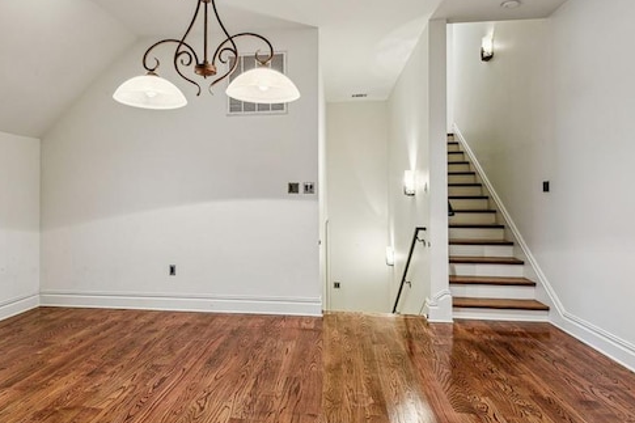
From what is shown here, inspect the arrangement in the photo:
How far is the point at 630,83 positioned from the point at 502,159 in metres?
2.04

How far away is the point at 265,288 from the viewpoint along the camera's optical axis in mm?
3931

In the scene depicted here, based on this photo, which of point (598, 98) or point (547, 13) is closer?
point (598, 98)

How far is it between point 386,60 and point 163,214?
339cm

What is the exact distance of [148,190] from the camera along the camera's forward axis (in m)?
3.92

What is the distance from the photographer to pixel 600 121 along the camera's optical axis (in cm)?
313

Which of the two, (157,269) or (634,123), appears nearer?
(634,123)

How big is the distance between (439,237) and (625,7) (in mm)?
2211

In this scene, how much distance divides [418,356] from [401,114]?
11.7 ft

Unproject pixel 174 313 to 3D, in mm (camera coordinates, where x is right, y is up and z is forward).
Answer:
(-1524, -1080, 3849)

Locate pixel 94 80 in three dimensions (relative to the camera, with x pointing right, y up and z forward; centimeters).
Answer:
(-249, 146, 387)

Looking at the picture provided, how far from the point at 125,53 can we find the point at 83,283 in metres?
2.61

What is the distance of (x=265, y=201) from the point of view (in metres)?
3.90

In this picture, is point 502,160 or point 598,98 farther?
point 502,160

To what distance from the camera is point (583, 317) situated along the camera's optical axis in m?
3.41

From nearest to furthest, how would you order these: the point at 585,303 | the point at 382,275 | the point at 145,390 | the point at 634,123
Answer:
1. the point at 145,390
2. the point at 634,123
3. the point at 585,303
4. the point at 382,275

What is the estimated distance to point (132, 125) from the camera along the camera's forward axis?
390 cm

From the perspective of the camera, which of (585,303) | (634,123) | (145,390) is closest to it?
(145,390)

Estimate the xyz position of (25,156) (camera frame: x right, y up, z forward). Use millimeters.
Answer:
(-3192, 598, 3737)

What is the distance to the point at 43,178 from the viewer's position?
12.9 feet

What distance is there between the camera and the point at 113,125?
391 cm

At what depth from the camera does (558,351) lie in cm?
316

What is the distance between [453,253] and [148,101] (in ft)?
12.1
